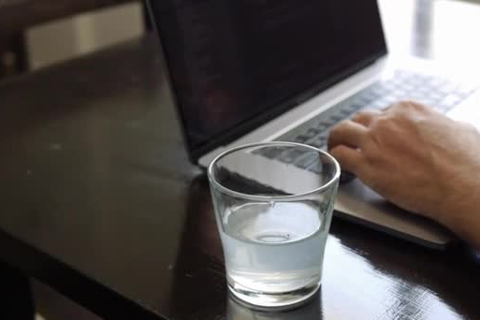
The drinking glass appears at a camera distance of 778 millimetres.
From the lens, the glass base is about 766 millimetres away.
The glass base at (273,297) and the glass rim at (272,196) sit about 67 millimetres from each other.
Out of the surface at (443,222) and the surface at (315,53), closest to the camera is the surface at (443,222).
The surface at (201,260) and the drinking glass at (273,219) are 75 millimetres apart.
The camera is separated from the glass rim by 747 millimetres.
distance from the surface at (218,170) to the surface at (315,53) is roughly 297 millimetres
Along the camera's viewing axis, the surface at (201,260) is 827 millimetres out.
